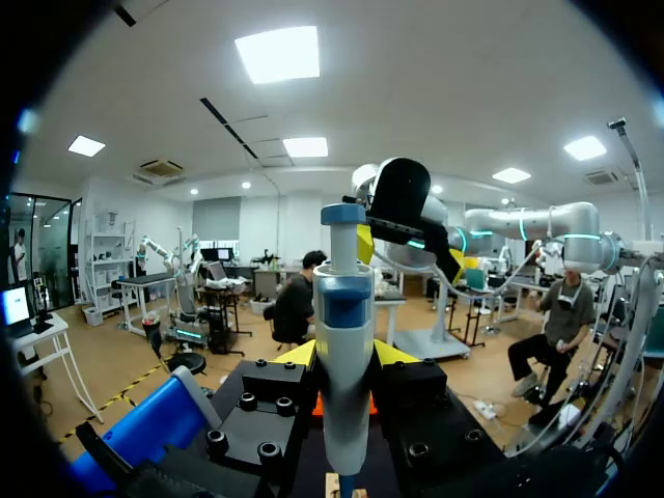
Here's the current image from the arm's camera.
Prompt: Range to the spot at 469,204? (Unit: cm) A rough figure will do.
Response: Approx. 554 cm

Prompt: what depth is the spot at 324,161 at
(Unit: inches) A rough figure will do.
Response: Approx. 138 in

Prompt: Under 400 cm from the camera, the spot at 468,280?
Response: Yes

